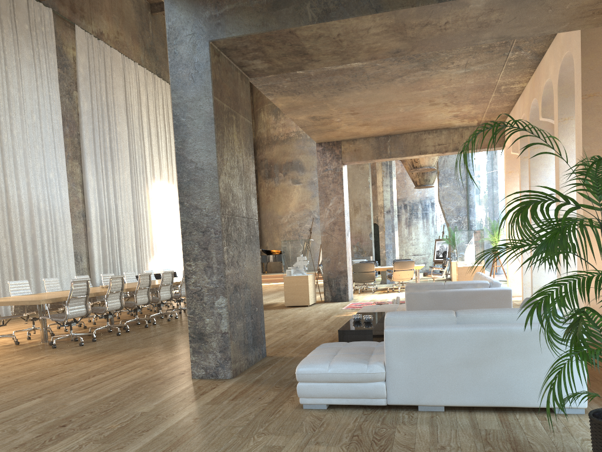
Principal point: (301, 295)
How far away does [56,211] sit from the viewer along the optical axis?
14.8m

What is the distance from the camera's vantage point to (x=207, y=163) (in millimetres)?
5021

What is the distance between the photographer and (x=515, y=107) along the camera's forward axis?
992 cm

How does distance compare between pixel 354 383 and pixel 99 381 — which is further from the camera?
pixel 99 381

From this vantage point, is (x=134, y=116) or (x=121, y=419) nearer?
(x=121, y=419)

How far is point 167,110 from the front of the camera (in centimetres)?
2153

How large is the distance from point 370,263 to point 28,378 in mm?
10220

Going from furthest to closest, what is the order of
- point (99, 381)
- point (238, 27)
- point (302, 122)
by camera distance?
point (302, 122), point (99, 381), point (238, 27)

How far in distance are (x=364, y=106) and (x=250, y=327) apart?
18.5 feet

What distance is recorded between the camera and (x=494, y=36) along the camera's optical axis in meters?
5.16

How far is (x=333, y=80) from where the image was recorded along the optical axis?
7.98 meters

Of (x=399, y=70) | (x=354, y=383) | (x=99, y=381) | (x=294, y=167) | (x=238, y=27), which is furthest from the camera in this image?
(x=294, y=167)

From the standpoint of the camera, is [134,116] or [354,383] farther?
[134,116]

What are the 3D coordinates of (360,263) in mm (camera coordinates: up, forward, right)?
(913, 14494, 1658)

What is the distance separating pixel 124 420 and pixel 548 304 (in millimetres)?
3101

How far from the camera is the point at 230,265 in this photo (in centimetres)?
521

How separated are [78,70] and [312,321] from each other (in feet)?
40.4

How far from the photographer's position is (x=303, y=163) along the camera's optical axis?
2618 centimetres

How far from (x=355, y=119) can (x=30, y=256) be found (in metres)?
9.41

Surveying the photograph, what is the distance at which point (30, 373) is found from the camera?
19.7ft

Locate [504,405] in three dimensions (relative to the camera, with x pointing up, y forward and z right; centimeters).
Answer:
(-77, 364, 144)

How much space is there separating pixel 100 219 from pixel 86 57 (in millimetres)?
5070

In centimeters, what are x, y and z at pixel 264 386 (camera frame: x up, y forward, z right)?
(-84, 477, -34)
